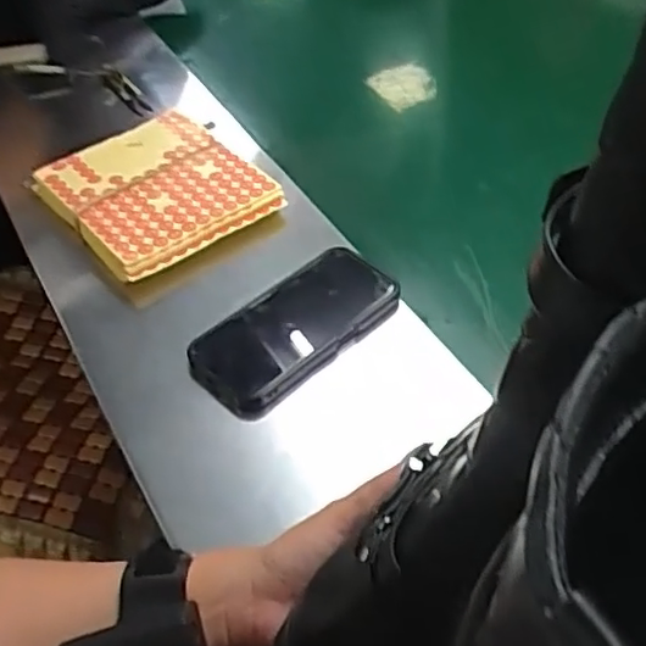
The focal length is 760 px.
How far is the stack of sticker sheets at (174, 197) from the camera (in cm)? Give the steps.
Endpoints: (32, 174), (285, 205)
Actual size ~ 22.9 cm
Size in the image = sqrt((285 - 32)**2 + (205 - 174)**2) = 255 px
Distance from the camera = focal length * actual size / size in the image = 760 * 22.9 / 255 = 68.3 cm
